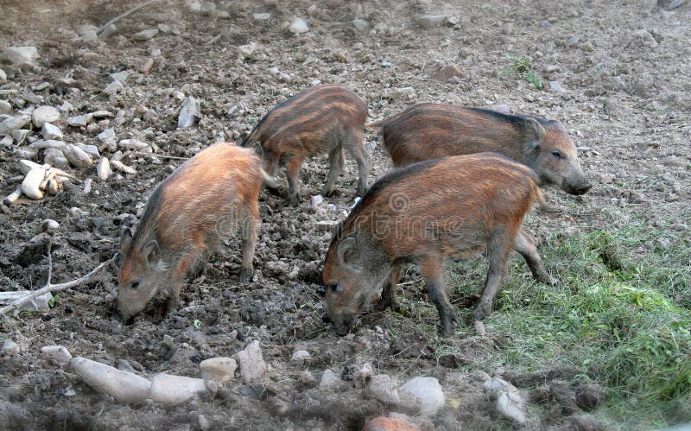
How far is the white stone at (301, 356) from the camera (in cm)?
430.7
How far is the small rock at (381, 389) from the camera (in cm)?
374.2
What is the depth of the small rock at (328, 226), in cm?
584.4
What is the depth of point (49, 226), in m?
5.652
